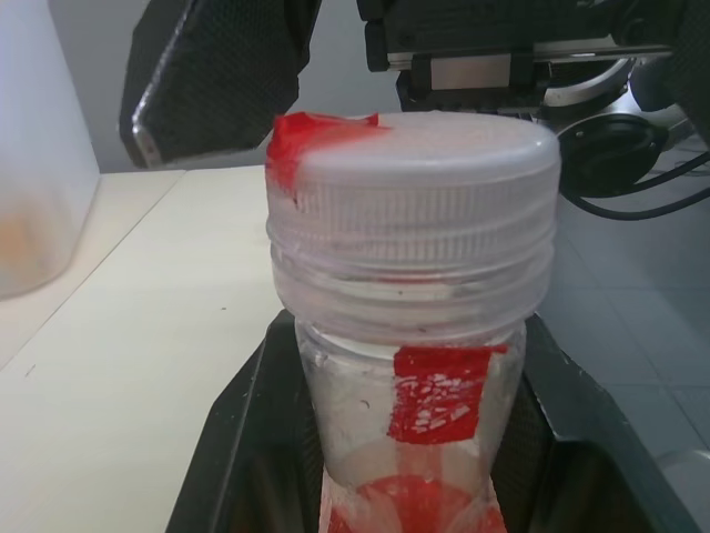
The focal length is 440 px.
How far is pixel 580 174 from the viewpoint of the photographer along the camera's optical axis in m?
0.275

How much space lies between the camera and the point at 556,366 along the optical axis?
2.50 inches

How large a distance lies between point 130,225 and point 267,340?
49.7 cm

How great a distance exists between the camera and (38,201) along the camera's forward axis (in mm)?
381

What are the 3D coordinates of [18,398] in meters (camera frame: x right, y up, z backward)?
(-0.223, -0.089, -0.286)

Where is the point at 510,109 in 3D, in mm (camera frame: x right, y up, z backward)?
(39, 39, -112)

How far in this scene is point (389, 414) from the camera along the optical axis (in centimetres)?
5.7

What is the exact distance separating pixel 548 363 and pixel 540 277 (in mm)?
15

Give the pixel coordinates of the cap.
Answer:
[411,184]

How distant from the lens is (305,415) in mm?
61

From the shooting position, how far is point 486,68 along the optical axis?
9.9 cm

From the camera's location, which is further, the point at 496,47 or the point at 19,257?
the point at 19,257

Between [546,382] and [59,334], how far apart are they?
383mm

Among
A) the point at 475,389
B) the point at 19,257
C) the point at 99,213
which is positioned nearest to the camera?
the point at 475,389

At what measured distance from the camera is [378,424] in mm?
58

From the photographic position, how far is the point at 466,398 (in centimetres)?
5.6

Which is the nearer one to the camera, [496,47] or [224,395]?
[224,395]
